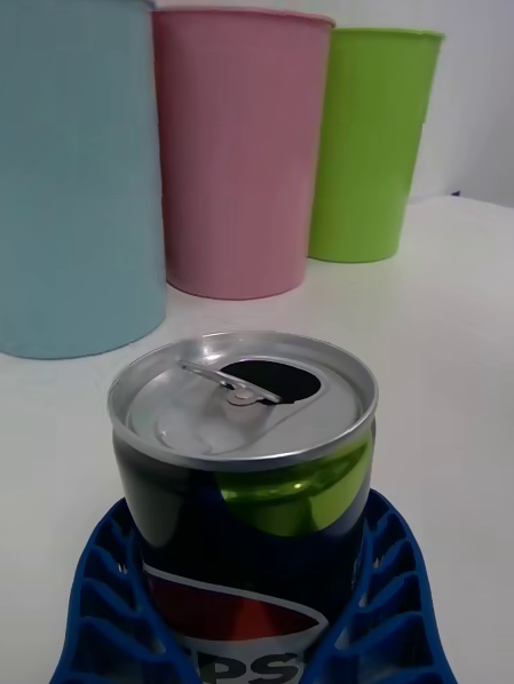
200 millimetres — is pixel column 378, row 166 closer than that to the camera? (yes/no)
no

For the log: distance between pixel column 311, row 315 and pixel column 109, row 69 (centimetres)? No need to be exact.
Straight line: 23 centimetres.

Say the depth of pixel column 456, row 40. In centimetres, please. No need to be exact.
Its depth is about 67 centimetres.

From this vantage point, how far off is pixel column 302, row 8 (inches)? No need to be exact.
Pixel column 302, row 8 sits about 19 inches away.

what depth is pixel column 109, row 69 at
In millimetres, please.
It's about 256 millimetres away.

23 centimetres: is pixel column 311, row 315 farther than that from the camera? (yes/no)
yes

